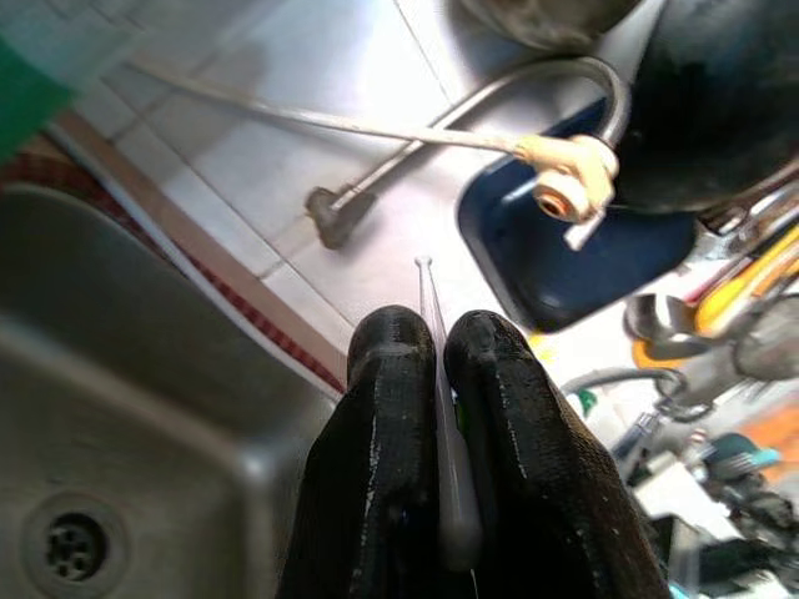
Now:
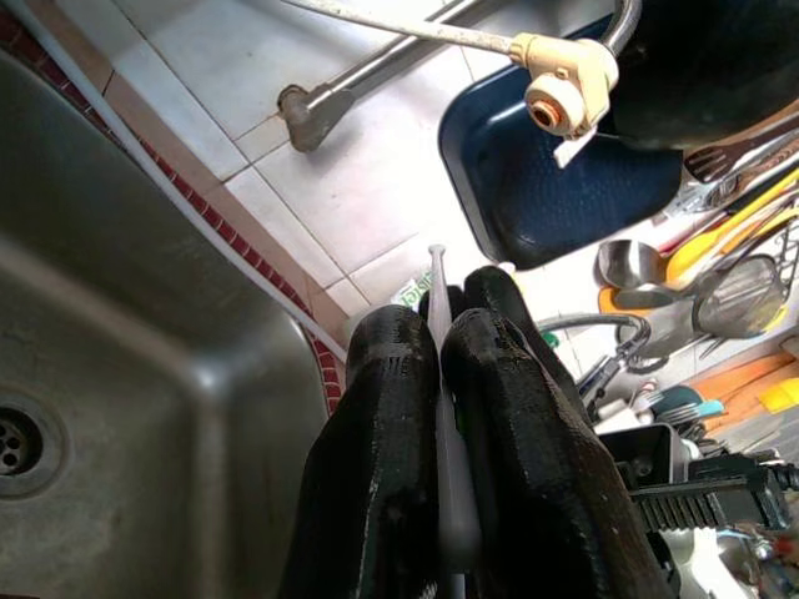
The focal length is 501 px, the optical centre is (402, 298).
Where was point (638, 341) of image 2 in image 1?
[676, 396]
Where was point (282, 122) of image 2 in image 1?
[311, 222]
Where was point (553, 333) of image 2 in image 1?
[590, 391]
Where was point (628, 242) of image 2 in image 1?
[653, 296]
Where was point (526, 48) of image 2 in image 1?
[529, 148]
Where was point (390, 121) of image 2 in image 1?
[410, 209]
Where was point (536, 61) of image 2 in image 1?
[539, 160]
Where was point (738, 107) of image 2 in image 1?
[740, 173]
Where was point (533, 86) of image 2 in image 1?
[539, 182]
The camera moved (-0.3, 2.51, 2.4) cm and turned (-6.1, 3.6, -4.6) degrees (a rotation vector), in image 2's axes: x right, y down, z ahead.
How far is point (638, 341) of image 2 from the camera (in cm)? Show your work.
In image 1: (676, 396)
Lens distortion: small
Corrected for the turn = (676, 396) rotated by (6.1, -3.6, 4.6) degrees = (626, 359)
Parallax in y = 359 - 341 = 18 px
Pixels from centre = 359 - 298 = 61 px
Depth = (focal length * move down - pixels from centre * move ahead) / parallax = (501 * 2.51 - 61 * 2.4) / 18 = (1257.51 - 146.4) / 18 = 1111.11 / 18 = 61.7 cm
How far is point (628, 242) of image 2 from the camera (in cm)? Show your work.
In image 1: (653, 296)
Lens distortion: small
Corrected for the turn = (653, 296) rotated by (6.1, -3.6, 4.6) degrees = (617, 262)
Parallax in y = 262 - 242 = 20 px
Pixels from centre = 262 - 298 = -36 px
Depth = (focal length * move down - pixels from centre * move ahead) / parallax = (501 * 2.51 - (-36) * 2.4) / 20 = (1257.51 - (-86.4)) / 20 = 1343.91 / 20 = 67.2 cm
